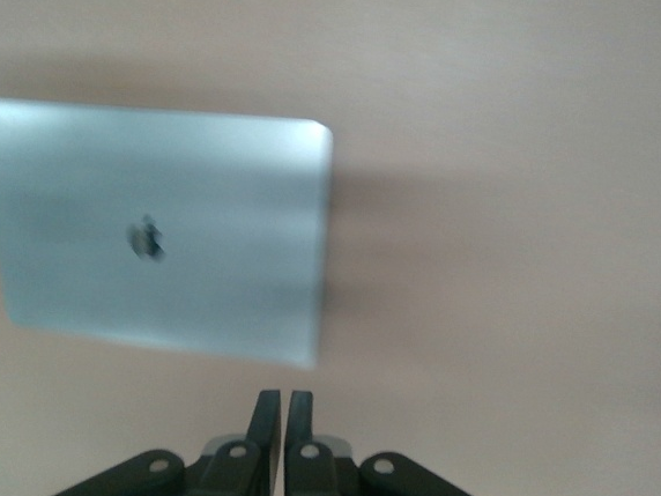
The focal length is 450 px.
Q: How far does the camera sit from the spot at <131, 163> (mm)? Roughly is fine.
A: 368
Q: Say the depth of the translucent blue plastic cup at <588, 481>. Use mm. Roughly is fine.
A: no translucent blue plastic cup in this image
